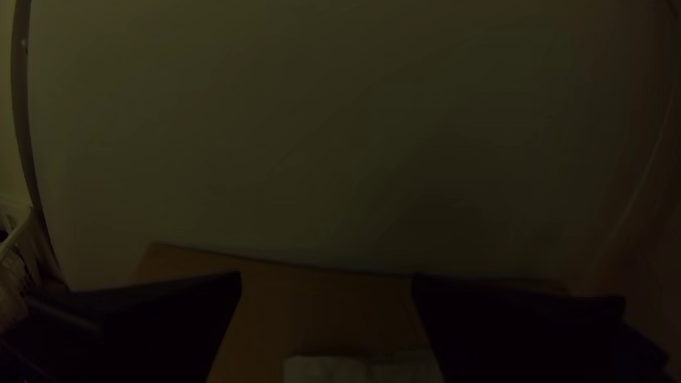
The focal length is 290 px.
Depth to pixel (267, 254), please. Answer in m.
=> The camera is 0.567 metres from pixel (267, 254).
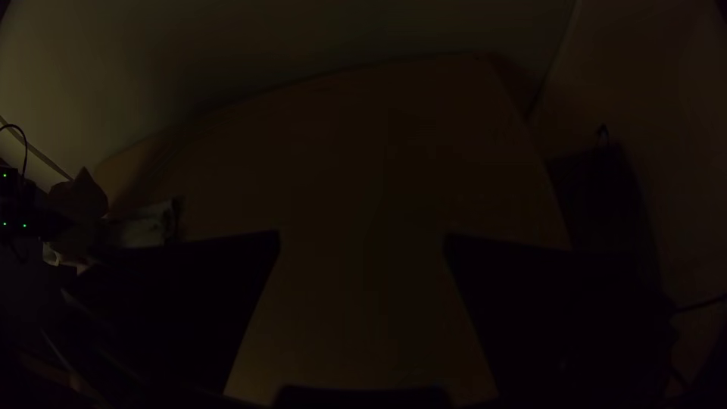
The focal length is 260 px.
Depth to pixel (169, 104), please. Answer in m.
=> The camera is 0.470 metres from pixel (169, 104).
